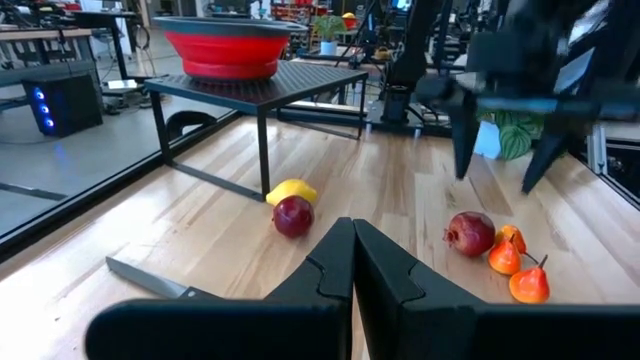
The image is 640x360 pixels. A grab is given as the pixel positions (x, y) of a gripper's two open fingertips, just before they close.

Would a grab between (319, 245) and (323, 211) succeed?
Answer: No

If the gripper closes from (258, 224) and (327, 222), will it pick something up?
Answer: Yes

